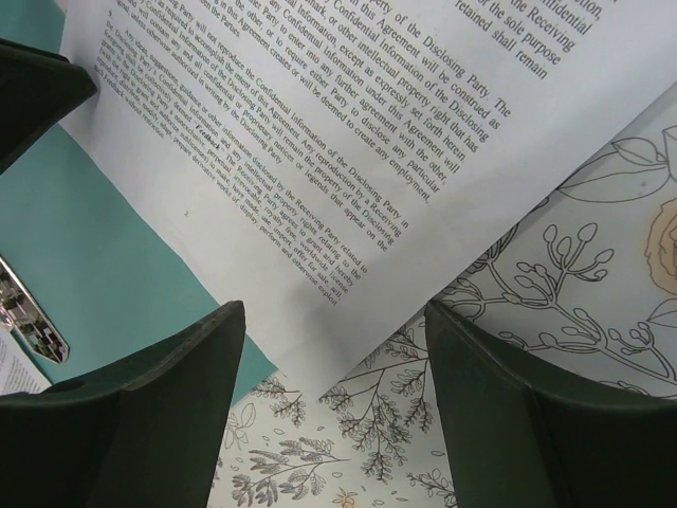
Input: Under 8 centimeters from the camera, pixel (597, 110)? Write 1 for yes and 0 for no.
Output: 0
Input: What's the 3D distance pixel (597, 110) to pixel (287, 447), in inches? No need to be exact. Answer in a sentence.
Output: The real-world distance between pixel (597, 110) and pixel (287, 447) is approximately 8 inches.
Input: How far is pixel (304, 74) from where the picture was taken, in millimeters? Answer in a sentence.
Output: Relative to the camera, pixel (304, 74) sits at a depth of 143 millimeters.
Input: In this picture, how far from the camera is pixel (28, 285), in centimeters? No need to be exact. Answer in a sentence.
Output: The estimated depth of pixel (28, 285) from the camera is 31 centimeters.
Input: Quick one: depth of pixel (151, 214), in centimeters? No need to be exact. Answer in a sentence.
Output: Along the camera's viewing axis, pixel (151, 214) is 21 centimeters out.
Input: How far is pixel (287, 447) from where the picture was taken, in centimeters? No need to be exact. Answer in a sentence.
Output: The range from the camera to pixel (287, 447) is 22 centimeters.
